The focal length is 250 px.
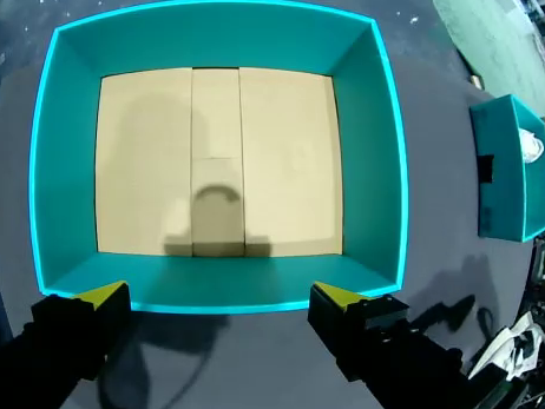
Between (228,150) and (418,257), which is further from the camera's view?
(418,257)

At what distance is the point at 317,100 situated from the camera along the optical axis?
1.124 ft

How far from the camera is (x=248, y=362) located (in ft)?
1.127

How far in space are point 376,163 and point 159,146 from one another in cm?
27.3

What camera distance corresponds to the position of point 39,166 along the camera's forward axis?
16.2 centimetres

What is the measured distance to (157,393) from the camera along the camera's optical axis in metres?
0.316

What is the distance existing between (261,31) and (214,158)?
174 mm

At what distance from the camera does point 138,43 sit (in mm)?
222

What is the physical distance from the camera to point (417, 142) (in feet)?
1.267

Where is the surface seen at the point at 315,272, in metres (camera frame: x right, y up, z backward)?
(0.050, -0.077, -0.275)

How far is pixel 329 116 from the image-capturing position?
347mm

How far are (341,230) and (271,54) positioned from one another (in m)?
0.262

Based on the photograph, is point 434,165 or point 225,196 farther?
point 434,165

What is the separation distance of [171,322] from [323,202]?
0.924 feet

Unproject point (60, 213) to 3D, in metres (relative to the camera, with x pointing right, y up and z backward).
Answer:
(-0.230, -0.013, -0.202)

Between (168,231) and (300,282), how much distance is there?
182 mm

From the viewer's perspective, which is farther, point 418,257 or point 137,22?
point 418,257

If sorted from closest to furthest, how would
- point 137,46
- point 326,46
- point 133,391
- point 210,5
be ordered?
point 210,5 → point 137,46 → point 326,46 → point 133,391

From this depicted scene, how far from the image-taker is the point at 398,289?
22.8 cm

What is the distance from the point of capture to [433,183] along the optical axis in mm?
398

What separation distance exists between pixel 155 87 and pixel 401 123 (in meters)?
0.315

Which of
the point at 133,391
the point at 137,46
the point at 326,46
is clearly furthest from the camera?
the point at 133,391

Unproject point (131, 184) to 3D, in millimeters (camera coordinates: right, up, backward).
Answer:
(-188, 27, -296)
